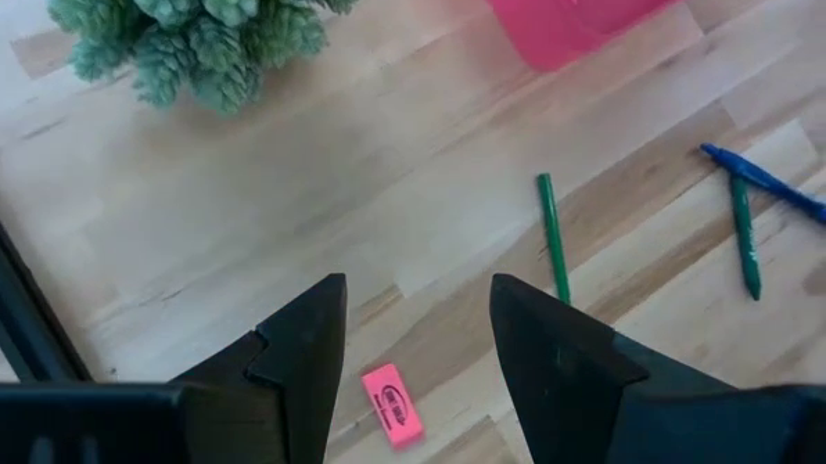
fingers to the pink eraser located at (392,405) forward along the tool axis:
12 cm
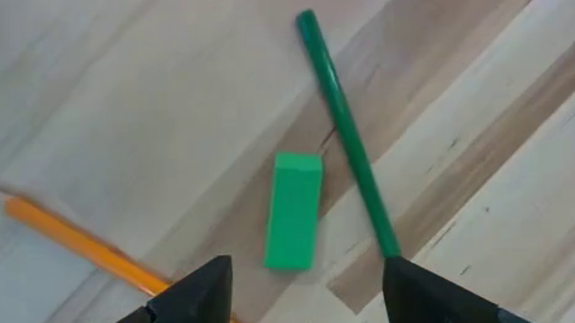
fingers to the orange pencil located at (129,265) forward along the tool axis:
5 cm
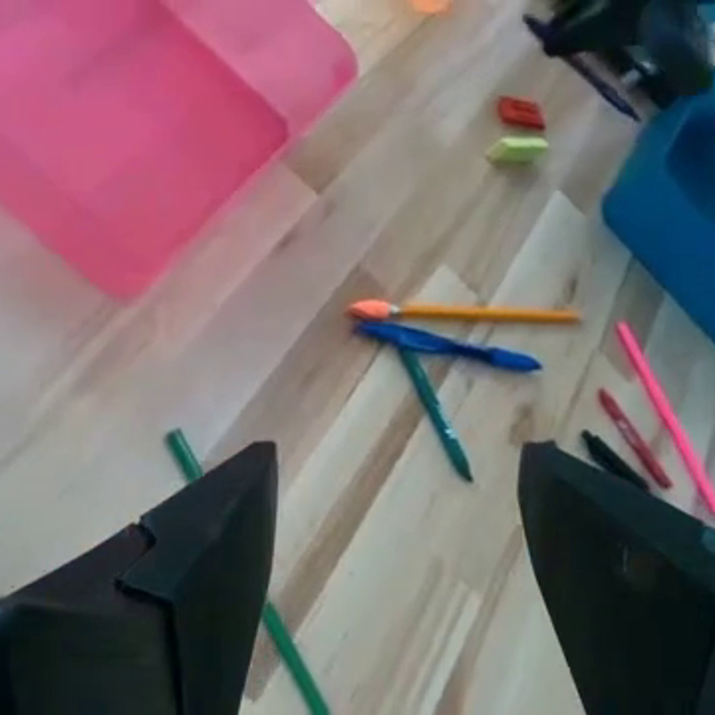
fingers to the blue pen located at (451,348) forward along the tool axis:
29 cm
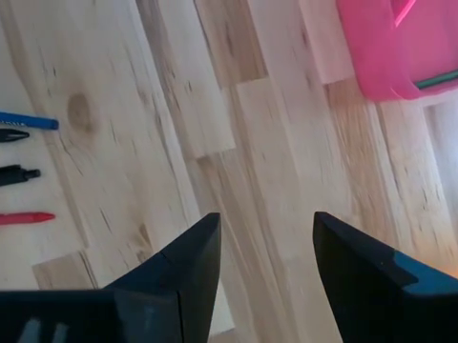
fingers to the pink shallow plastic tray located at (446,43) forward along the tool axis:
22 cm
